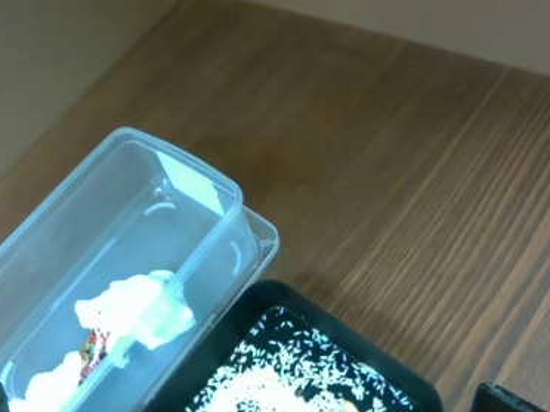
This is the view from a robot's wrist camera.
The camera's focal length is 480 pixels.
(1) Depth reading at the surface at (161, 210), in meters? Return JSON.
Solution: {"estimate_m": 0.535}
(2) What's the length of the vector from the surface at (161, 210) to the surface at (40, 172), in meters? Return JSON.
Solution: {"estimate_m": 0.225}
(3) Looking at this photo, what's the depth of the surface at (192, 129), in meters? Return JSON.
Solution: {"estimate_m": 0.611}
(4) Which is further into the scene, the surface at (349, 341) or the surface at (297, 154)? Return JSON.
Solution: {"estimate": "surface at (297, 154)"}
